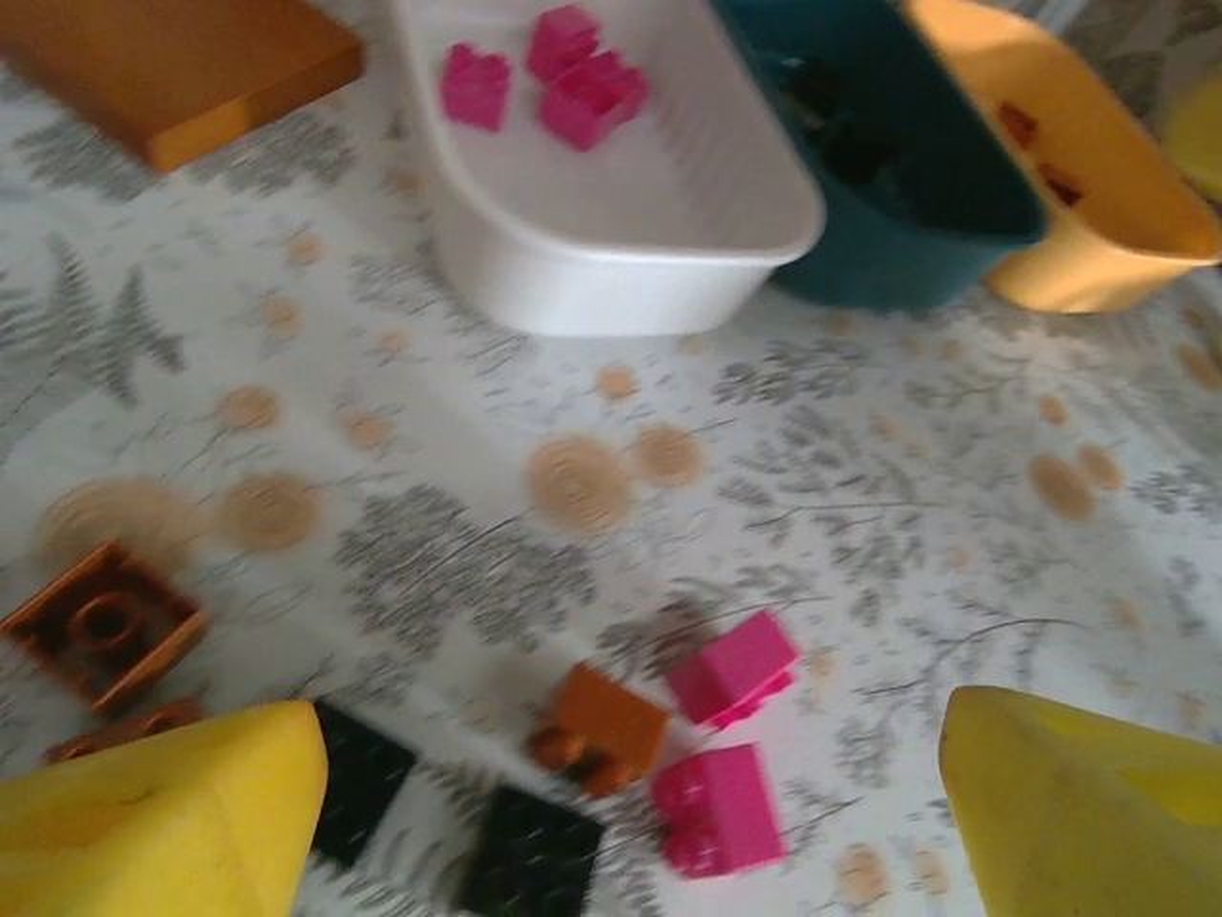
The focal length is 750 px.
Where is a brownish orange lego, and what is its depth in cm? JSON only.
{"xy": [604, 734], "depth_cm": 20.3}
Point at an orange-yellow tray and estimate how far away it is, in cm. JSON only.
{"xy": [1135, 230], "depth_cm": 49.6}
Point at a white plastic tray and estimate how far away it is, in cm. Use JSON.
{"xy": [608, 224], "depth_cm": 35.8}
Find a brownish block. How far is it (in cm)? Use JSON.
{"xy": [176, 77], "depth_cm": 29.2}
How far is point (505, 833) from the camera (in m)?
0.192
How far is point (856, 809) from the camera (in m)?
0.250
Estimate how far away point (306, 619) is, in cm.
22.2
